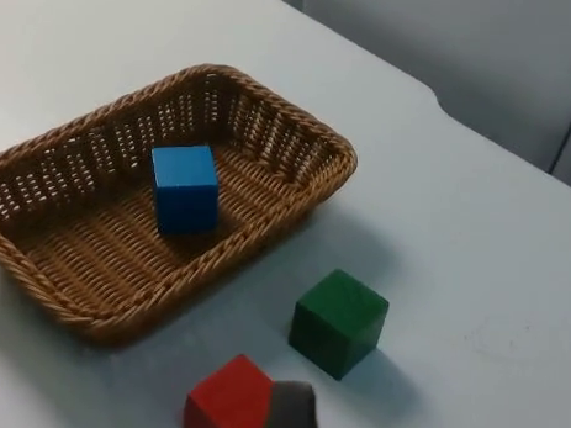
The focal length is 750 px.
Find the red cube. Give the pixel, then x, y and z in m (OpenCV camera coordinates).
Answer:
(230, 416), at (-0.034, 0.125, 0.462)

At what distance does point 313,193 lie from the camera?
610 millimetres

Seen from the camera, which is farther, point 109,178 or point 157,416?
point 109,178

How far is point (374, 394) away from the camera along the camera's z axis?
552 mm

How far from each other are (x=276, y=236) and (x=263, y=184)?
6.1 cm

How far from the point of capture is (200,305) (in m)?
0.591

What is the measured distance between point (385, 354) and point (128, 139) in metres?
0.295

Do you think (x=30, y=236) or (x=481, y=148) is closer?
(x=30, y=236)

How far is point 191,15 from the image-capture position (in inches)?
36.88

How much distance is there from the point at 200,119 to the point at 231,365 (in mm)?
312

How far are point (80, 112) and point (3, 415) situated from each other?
354mm

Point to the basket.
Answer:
(8, 237)

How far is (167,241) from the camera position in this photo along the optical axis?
62.6 centimetres

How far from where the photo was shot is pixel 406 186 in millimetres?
741

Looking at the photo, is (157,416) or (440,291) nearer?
(157,416)

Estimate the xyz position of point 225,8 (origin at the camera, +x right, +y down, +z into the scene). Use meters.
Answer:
(-0.077, -0.262, 0.964)

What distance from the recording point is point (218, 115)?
73.5 cm

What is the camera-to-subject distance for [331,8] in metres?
1.015

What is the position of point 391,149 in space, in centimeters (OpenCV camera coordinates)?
(10.9, -6.6, 78.4)
